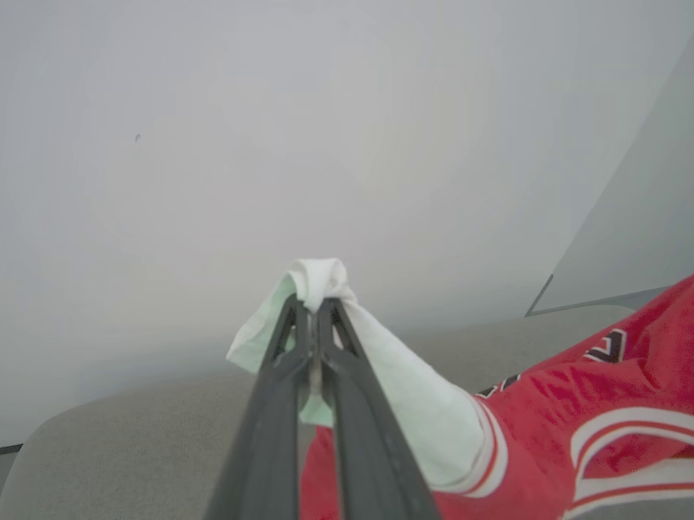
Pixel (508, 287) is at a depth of 72.6 cm.
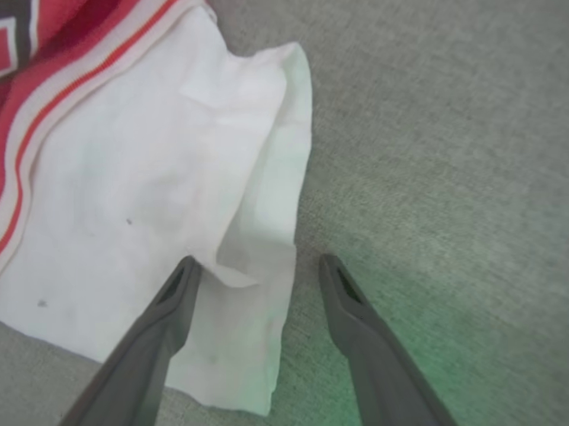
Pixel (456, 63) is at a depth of 11.9 cm.
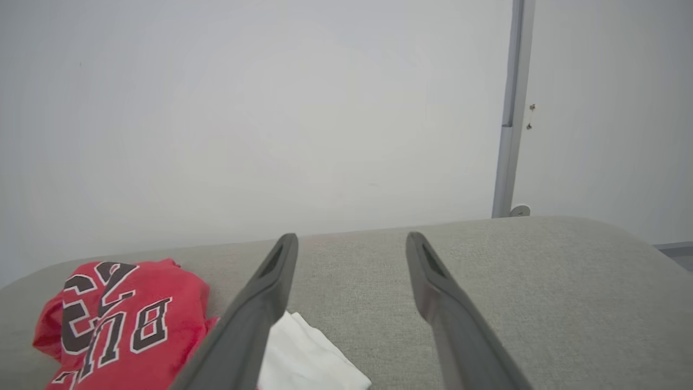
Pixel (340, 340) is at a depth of 24.8 cm.
